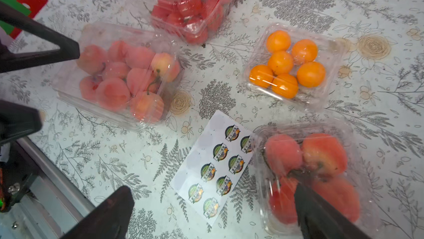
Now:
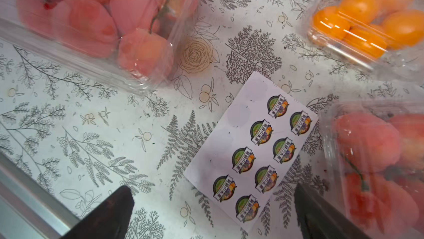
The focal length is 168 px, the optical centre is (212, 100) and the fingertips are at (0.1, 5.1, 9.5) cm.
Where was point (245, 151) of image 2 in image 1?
[210, 166]
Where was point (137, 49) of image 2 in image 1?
[138, 104]
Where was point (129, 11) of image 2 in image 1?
[136, 82]
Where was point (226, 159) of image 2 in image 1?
[197, 172]
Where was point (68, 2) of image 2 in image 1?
[104, 83]
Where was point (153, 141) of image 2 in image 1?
[151, 161]
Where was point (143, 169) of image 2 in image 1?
[144, 181]
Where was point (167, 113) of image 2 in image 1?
[161, 142]
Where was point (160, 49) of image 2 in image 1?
[150, 103]
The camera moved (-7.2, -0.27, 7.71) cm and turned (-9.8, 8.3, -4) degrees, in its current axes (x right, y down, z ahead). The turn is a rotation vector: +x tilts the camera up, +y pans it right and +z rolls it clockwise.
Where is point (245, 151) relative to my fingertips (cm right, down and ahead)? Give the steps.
Same point in image 1: (210, 166)
Lens distortion: small
With the camera's turn undone = (210, 166) rotated by (9.8, -8.3, 4) degrees = (183, 134)
Parallax in x = 183 − 245 = -62 px
Pixels from centre = 183 − 212 = -29 px
Depth = (focal length × move right − pixels from centre × move ahead) / parallax = (168 × (-7.2) − (-29) × 7.71) / (-62) = (-1209.6 − (-223.59)) / (-62) = -986.01 / (-62) = 15.9 cm
Right of the camera ≈ 3.1 cm
Down from the camera ≈ 4.5 cm
Offset = (right, down, depth) − fingertips = (3.1, 4.5, 15.9) − (0.1, 5.1, 9.5) = (3.0, -0.6, 6.4) cm
Between the fingers? no
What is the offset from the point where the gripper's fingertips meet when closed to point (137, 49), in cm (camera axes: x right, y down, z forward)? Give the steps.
Same point in image 1: (138, 104)
Lens distortion: small
With the camera's turn undone = (138, 104) rotated by (9.8, -8.3, 4) degrees = (106, 68)
Parallax in x = 106 − 137 = -31 px
Pixels from centre = 106 − 212 = -106 px
Depth = (focal length × move right − pixels from centre × move ahead) / parallax = (168 × (-7.2) − (-106) × 7.71) / (-31) = (-1209.6 − (-817.26)) / (-31) = -392.34 / (-31) = 12.7 cm
Right of the camera ≈ -5.7 cm
Down from the camera ≈ -3.6 cm
Offset = (right, down, depth) − fingertips = (-5.7, -3.6, 12.7) − (0.1, 5.1, 9.5) = (-5.8, -8.7, 3.2) cm
Between the fingers? no
